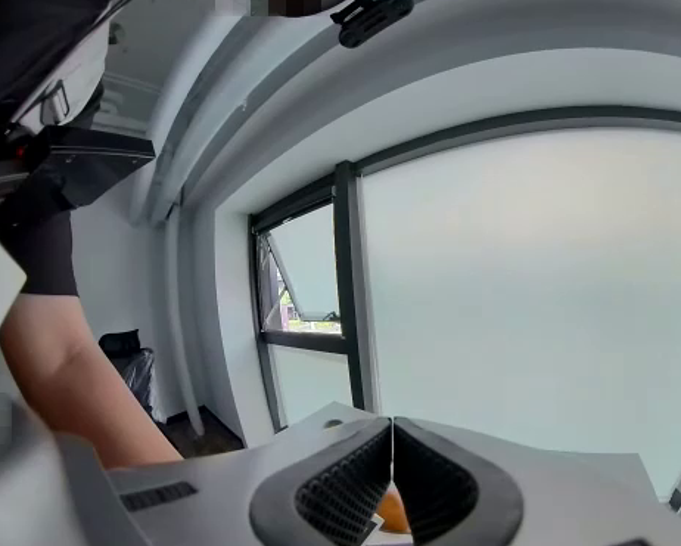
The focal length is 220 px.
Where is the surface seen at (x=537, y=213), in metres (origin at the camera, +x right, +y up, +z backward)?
(0.662, 0.237, -0.587)

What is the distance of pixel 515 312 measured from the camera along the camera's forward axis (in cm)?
62.7

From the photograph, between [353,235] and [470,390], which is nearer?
[470,390]

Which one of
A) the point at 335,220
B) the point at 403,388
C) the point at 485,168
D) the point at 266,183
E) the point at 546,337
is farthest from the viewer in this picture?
the point at 266,183

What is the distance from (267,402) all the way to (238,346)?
20.06 inches

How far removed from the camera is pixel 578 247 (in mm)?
489

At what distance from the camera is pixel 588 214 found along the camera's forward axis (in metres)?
0.463

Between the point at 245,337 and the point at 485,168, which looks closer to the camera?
the point at 485,168

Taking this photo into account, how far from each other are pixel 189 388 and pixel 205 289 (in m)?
0.928

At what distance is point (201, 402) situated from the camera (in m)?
2.100

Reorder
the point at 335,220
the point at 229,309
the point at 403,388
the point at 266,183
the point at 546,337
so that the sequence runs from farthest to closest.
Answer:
1. the point at 229,309
2. the point at 266,183
3. the point at 335,220
4. the point at 403,388
5. the point at 546,337

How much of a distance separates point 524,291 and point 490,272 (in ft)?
0.465

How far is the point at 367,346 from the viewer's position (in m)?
1.007

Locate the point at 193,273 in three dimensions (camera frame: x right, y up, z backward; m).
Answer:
(-1.252, 0.023, -1.825)

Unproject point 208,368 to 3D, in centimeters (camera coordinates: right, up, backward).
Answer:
(-115.7, -76.1, -173.4)

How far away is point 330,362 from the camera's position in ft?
3.924

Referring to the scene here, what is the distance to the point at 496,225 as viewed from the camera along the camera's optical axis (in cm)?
68.4

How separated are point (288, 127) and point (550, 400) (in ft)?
5.033

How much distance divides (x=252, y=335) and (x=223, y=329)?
0.218 metres

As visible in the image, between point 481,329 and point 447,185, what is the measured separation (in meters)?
0.589

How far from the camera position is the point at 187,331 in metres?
1.929

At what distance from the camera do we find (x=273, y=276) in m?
1.689
